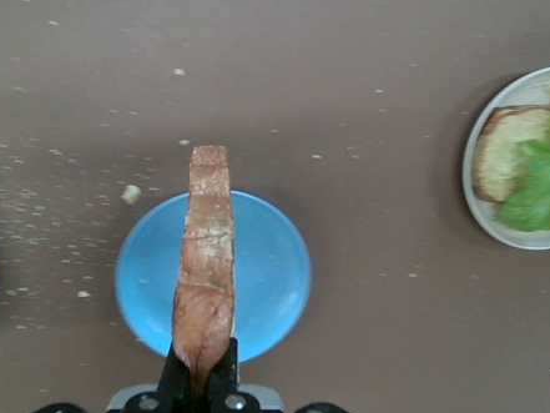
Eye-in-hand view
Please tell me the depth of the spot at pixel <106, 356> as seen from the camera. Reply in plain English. I'd say 52.6 cm.
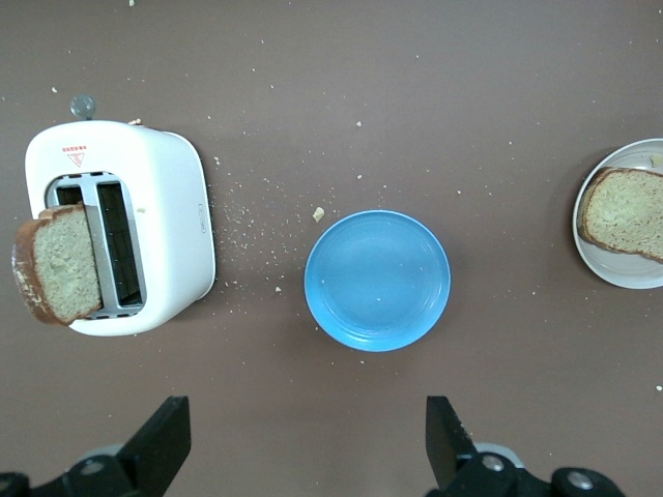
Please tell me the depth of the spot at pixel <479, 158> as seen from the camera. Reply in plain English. I'd say 53.7 cm.
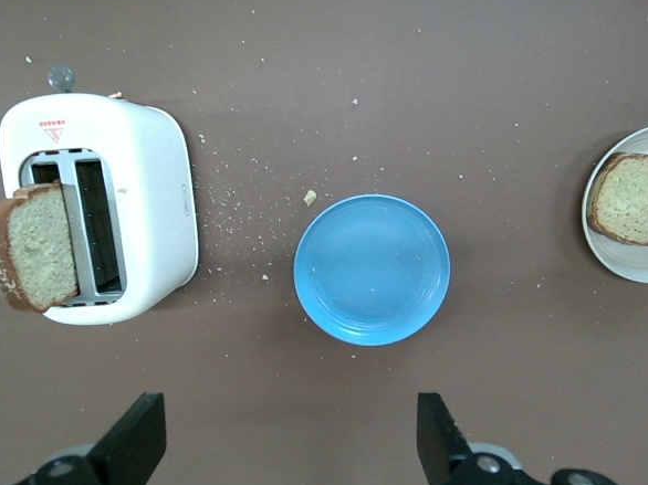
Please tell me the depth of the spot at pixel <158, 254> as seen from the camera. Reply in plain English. I'd say 42.5 cm.
